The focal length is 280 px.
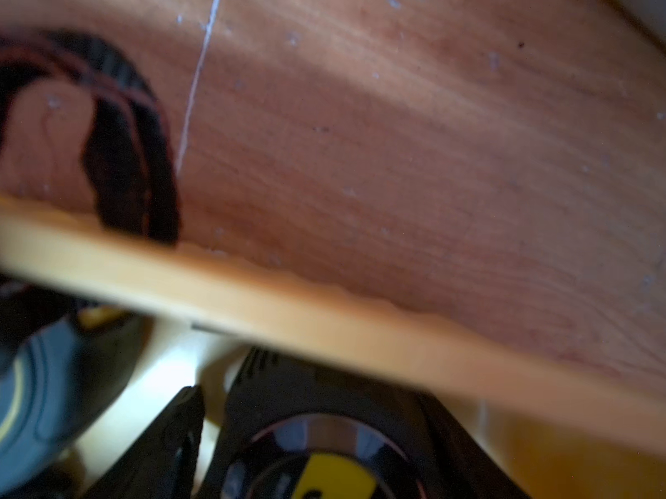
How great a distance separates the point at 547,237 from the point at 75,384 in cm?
15.2

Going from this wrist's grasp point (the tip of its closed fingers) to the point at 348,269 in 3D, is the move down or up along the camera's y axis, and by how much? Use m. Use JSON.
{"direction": "up", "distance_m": 0.042}

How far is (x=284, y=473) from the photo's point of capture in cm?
6.2

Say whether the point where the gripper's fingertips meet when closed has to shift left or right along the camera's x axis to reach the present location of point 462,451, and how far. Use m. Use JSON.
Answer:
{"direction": "right", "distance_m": 0.038}

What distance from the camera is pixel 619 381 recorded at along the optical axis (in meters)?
0.115

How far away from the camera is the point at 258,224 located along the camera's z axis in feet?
0.316

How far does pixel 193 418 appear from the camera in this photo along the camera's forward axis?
0.086m

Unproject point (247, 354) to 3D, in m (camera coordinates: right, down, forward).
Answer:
(-0.030, 0.034, 0.094)

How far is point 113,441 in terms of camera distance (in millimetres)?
99

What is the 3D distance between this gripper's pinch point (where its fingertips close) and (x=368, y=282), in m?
0.043

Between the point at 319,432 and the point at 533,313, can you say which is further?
the point at 533,313

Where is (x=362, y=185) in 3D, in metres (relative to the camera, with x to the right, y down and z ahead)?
(0.010, -0.021, 0.098)

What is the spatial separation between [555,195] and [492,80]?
0.141 feet

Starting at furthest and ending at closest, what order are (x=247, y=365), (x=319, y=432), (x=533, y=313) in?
(x=533, y=313)
(x=247, y=365)
(x=319, y=432)

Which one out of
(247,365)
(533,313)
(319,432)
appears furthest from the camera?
(533,313)

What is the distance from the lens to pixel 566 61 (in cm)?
10.0

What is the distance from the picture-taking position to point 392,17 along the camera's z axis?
0.093 metres

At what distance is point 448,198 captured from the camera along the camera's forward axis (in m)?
0.101

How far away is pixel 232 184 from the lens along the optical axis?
0.094m

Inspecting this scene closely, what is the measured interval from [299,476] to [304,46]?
11.4 cm

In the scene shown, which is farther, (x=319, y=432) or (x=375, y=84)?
(x=375, y=84)

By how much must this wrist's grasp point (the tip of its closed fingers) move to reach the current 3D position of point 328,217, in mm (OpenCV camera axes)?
(6, -59, 2)

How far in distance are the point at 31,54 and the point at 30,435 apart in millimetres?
109

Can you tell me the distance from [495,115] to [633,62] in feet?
0.156

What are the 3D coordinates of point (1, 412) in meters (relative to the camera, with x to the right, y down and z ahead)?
(-0.080, 0.037, 0.061)

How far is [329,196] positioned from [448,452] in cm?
7.5

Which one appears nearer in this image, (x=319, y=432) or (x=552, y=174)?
(x=319, y=432)
